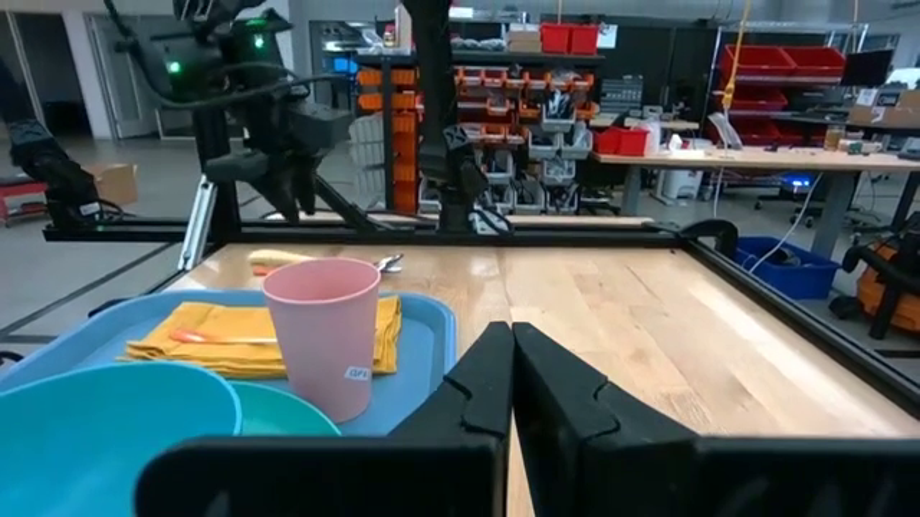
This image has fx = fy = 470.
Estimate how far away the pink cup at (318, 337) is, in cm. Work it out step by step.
Physical size ≈ 6.3 cm
Edge pixels: (276, 334), (372, 342)
Size in the image = √((372 − 276)² + (342 − 334)²) = 96 px
Distance = focal length × physical size ÷ size in the image = 470 × 6.3 ÷ 96 = 30.8 cm
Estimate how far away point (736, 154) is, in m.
2.24
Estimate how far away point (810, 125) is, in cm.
330.7
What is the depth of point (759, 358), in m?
0.42
